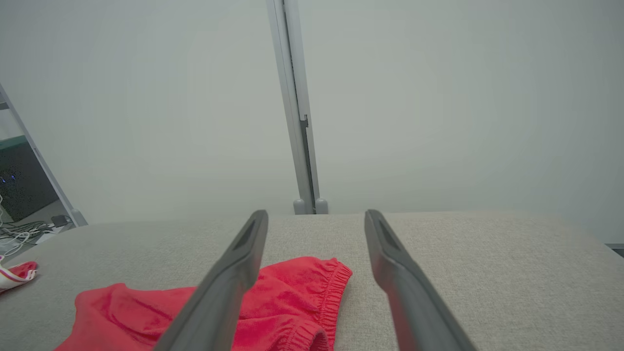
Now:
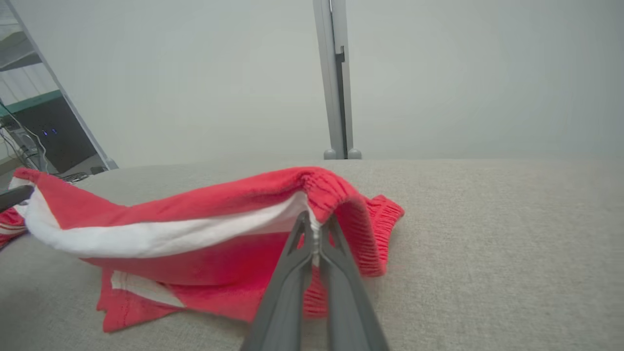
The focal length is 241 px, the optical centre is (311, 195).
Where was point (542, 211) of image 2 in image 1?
[462, 263]
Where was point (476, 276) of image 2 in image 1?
hidden
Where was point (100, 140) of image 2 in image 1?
[67, 191]
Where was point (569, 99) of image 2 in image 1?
[494, 156]
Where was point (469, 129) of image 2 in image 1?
[417, 181]
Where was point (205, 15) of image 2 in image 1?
[184, 85]
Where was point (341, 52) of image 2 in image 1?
[305, 120]
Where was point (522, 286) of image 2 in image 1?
hidden
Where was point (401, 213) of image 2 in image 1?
[350, 274]
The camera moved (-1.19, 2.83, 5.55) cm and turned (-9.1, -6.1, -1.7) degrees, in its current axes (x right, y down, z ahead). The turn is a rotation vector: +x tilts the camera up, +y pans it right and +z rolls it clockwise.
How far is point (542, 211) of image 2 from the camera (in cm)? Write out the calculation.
Same point in image 1: (462, 263)
Lens distortion: too large to triangulate
Depth by eye ≈ 23.4 cm
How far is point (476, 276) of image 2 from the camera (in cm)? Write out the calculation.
Same point in image 1: hidden, so can't triangulate
Depth by eye ≈ 18.5 cm
